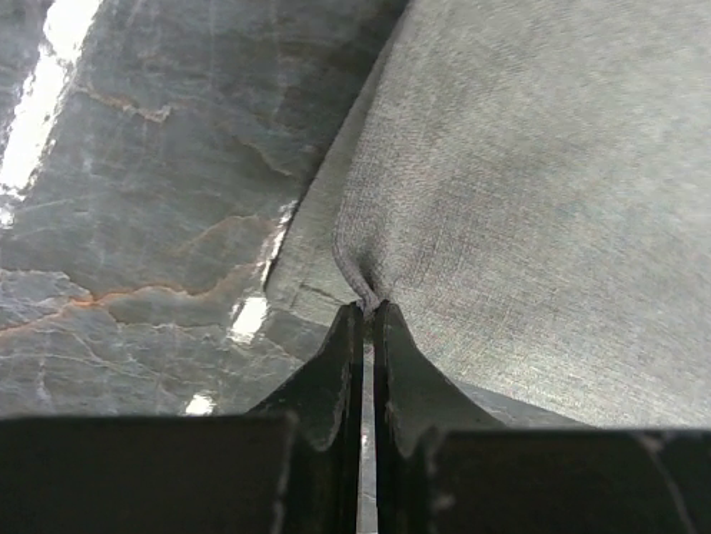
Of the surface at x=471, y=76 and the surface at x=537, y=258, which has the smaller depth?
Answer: surface at x=471, y=76
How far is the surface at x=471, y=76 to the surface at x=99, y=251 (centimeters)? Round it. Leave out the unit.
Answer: 13
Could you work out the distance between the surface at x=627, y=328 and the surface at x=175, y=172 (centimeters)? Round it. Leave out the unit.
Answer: 19
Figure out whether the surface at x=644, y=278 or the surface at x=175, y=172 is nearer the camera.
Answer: surface at x=175, y=172
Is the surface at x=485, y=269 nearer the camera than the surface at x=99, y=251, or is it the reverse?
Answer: surface at x=99, y=251
